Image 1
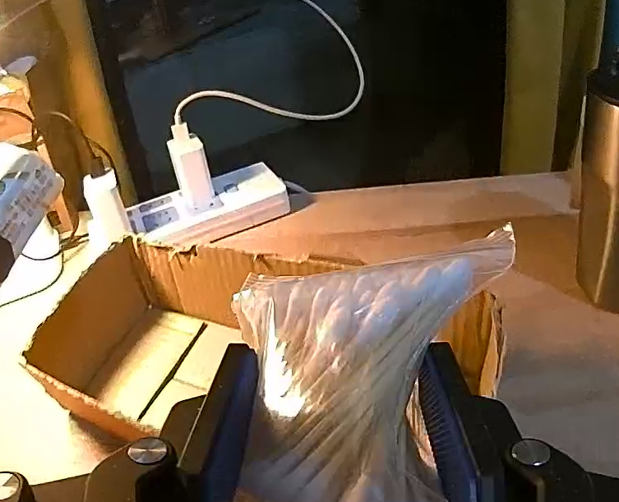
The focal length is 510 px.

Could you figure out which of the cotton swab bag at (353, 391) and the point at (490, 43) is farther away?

the point at (490, 43)

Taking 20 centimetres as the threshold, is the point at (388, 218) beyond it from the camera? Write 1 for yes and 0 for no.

1

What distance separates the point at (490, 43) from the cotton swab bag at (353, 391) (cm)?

roughly 94.0 centimetres

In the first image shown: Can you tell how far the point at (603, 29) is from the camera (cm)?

roughly 73.7 centimetres

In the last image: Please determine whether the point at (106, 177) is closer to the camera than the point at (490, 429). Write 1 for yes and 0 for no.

0

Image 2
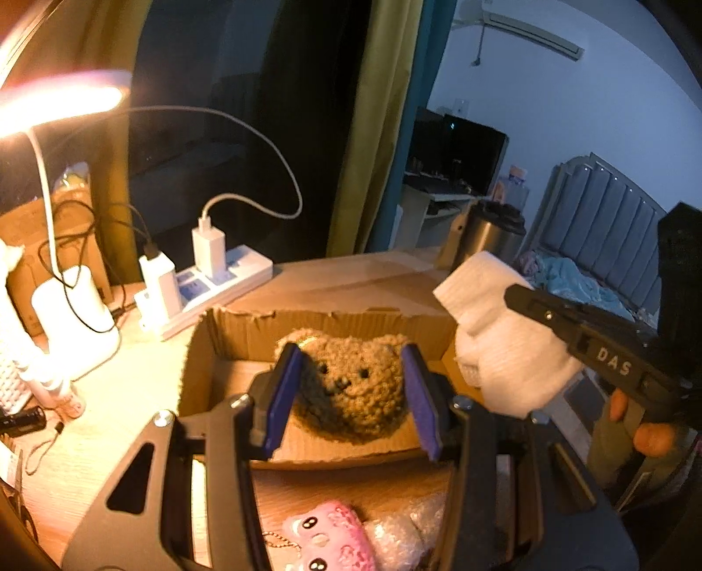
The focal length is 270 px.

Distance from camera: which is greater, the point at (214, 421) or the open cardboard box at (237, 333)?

the open cardboard box at (237, 333)

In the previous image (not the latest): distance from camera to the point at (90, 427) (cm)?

roughly 30.1 centimetres

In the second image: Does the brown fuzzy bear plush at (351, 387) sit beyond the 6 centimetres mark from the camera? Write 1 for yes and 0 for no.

1

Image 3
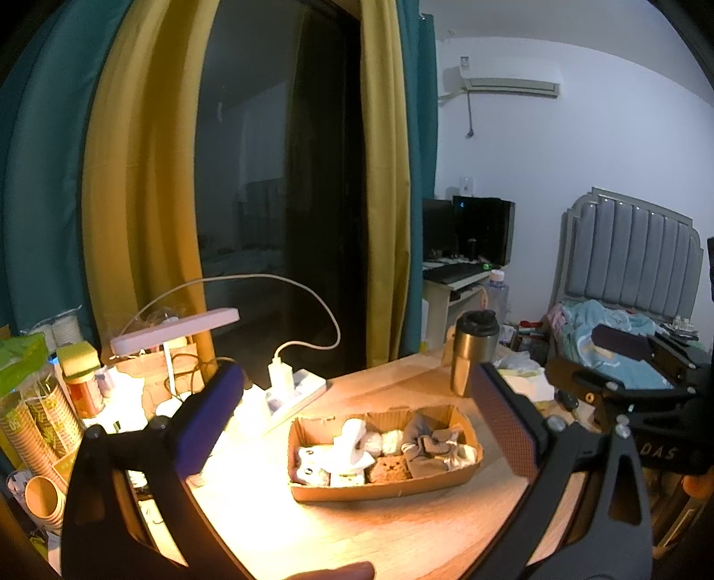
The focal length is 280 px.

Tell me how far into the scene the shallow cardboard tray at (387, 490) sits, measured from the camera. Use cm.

roughly 27.8 centimetres

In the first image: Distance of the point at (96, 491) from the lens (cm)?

roughly 6.8 centimetres

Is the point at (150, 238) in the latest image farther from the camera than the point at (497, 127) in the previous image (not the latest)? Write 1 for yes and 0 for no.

0

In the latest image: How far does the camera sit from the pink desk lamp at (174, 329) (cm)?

roughly 22.4 centimetres

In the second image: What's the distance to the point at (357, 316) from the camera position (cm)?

roughly 24.2 centimetres

